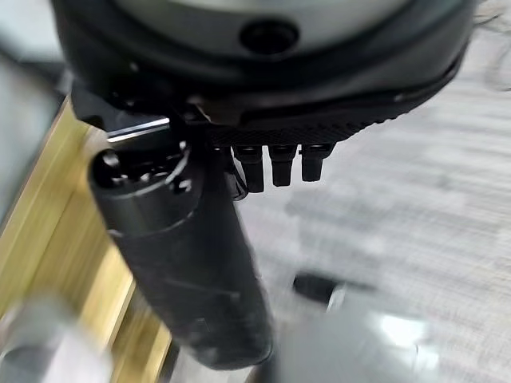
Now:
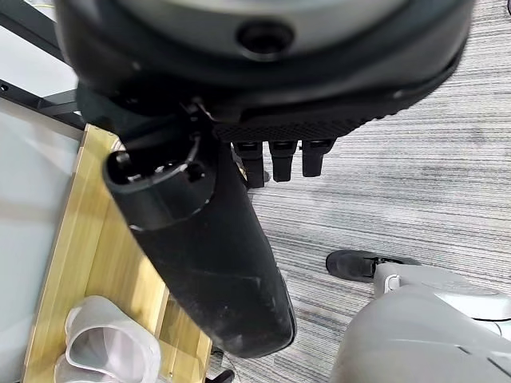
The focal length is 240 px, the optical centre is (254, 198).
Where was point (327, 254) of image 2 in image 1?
[297, 271]
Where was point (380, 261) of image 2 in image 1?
[346, 285]
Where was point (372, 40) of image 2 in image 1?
on the gripper
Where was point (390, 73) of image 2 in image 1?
on the gripper
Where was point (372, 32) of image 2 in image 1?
on the gripper
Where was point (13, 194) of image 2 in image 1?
out of view
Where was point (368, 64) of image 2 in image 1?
on the gripper
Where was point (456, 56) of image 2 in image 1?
on the gripper
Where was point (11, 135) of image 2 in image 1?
out of view
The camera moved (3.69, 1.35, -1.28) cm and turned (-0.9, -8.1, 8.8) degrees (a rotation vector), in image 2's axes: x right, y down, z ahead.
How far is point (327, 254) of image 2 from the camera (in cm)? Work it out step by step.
Match in image 1: (297, 271)
Lens distortion: small
Corrected for the turn = (297, 271) rotated by (0.9, 8.1, -8.8) degrees = (344, 259)
Disparity in x = 344 - 327 = 17 px
Pixels from centre = 344 - 254 = 90 px
Depth = (focal length * move right - pixels from centre * move ahead) / disparity = (240 * 3.69 - 90 * (-1.28)) / 17 = (885.6 - (-115.2)) / 17 = 1000.8 / 17 = 58.9 cm
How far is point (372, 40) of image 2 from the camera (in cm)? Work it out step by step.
Match in image 1: it moves with the camera, so can't triangulate
Depth ≈ 4.4 cm
